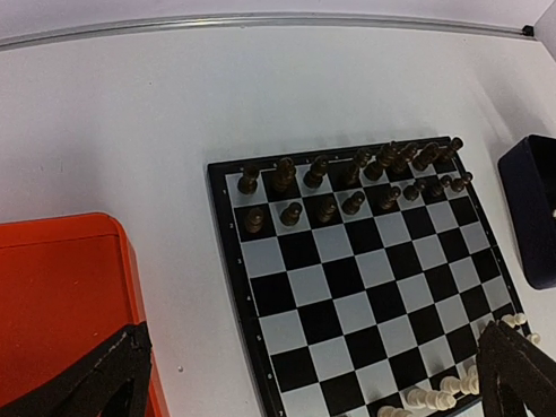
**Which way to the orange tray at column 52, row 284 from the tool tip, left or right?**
left

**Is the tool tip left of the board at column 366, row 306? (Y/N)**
Y

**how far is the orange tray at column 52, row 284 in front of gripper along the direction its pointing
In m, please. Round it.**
about 0.12 m

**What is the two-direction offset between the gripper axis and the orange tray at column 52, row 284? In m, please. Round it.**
left: 0.22 m and down: 0.12 m

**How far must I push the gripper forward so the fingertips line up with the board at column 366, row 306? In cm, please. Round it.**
about 16 cm

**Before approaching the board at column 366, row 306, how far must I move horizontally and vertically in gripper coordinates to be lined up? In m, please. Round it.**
right: 0.04 m and down: 0.16 m

